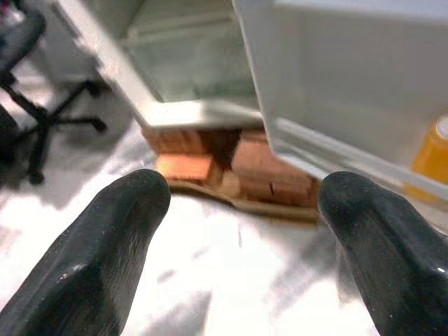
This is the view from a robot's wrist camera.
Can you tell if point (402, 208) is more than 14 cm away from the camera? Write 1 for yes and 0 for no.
0
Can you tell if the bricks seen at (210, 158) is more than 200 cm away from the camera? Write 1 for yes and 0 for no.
0
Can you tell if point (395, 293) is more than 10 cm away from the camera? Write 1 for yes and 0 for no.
0
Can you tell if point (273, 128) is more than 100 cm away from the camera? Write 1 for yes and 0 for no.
0
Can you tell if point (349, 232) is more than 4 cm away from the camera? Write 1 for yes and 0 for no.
1
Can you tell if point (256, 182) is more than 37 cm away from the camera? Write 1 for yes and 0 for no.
1
